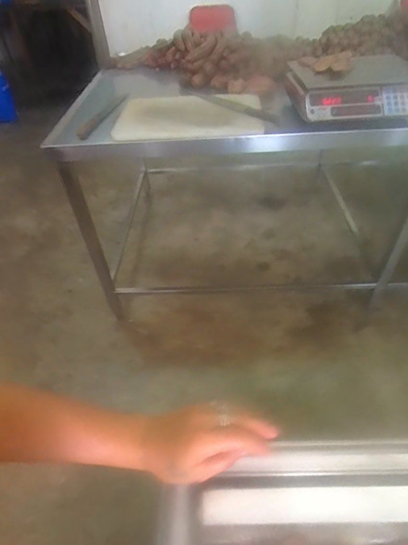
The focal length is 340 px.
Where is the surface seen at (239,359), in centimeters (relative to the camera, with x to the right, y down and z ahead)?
(15.1, 36.5, 144.3)

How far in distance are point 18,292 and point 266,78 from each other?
5.180 feet

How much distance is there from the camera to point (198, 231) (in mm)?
2089

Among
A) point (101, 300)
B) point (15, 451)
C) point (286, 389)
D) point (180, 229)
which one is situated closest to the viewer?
point (15, 451)

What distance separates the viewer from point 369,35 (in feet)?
4.843

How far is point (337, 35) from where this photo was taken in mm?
1538

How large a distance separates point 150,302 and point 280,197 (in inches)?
46.37

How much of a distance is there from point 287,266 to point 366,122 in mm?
888

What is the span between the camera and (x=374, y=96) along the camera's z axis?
3.187ft

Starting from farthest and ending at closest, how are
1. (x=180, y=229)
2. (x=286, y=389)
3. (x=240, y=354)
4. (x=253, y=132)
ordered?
(x=180, y=229)
(x=240, y=354)
(x=286, y=389)
(x=253, y=132)

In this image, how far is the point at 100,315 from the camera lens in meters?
1.614

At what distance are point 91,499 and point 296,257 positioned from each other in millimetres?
1389

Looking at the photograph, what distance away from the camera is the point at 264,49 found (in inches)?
53.85

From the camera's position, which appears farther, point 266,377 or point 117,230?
point 117,230

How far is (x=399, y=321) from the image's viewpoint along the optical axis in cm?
150.2

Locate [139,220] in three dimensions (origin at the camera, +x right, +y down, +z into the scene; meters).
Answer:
(-0.396, -0.322, 2.113)

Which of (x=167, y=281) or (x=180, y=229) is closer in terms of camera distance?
(x=167, y=281)

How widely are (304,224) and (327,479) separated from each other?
1.796m

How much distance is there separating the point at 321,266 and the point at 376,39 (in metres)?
1.023

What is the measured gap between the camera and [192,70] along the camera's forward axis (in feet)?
4.728

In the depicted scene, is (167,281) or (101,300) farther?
(167,281)

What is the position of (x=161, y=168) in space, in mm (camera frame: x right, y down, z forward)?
(-296, -713, 2359)

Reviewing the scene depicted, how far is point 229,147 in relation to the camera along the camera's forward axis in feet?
3.518
